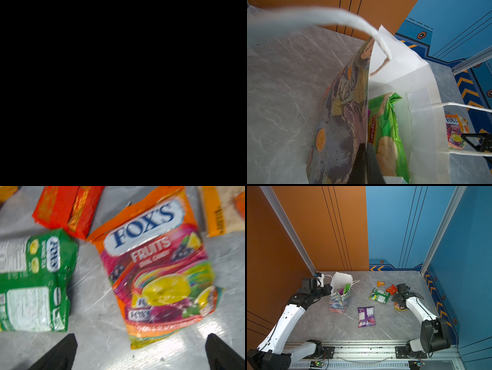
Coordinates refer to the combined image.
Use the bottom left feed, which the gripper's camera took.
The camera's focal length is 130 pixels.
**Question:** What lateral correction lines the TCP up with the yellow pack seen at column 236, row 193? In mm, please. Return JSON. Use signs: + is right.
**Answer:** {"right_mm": 110}

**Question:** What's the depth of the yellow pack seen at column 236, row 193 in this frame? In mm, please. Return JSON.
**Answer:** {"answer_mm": 148}

